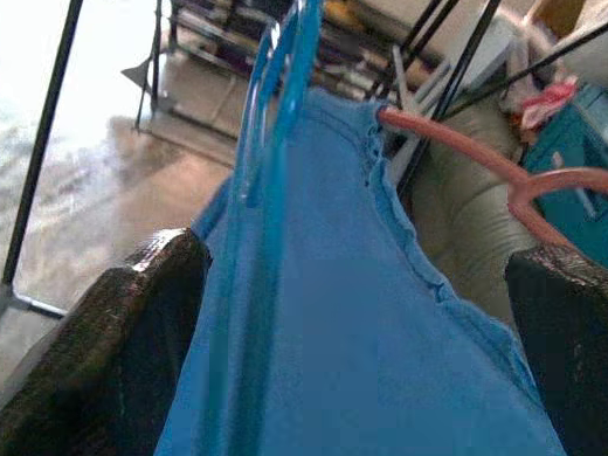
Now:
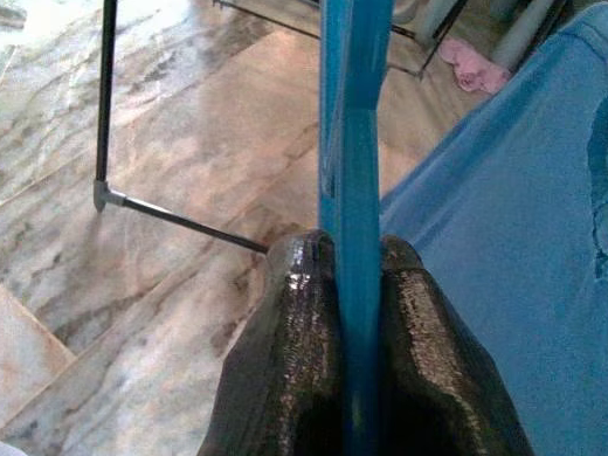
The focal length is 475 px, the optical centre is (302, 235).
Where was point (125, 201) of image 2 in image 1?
[30, 306]
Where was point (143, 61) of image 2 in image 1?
[58, 176]
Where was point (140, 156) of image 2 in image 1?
[49, 263]
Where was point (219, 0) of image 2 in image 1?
[137, 128]
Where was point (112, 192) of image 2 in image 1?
[17, 297]
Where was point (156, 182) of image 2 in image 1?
[64, 289]
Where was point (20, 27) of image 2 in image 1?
out of view
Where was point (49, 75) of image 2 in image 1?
out of view
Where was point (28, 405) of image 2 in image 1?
out of view
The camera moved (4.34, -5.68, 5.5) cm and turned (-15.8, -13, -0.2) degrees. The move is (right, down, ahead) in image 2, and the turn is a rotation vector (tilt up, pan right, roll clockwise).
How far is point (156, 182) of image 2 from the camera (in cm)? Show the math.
Match in image 1: (64, 289)
Lens distortion: small
Without the rotation = (64, 289) rotated by (15.8, 13, 0.2) degrees = (186, 157)
Parallax in x = 186 − 156 = 30 px
Pixels from centre = 186 − 302 = -116 px
Depth = (focal length × move right − pixels from centre × move ahead) / parallax = (475 × 4.34 − (-116) × 5.5) / 30 = (2061.5 − (-638)) / 30 = 2699.5 / 30 = 90.0 cm
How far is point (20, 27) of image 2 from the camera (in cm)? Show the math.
Match in image 1: out of view, so can't triangulate
Estimated depth ≈ 101.2 cm
